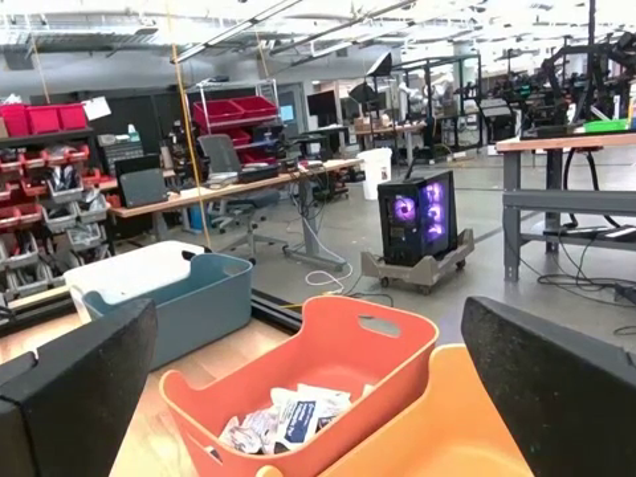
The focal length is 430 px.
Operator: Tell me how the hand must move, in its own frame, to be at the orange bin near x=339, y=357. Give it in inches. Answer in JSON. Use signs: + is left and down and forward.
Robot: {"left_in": -2.5, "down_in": 8.3, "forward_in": 10.8}
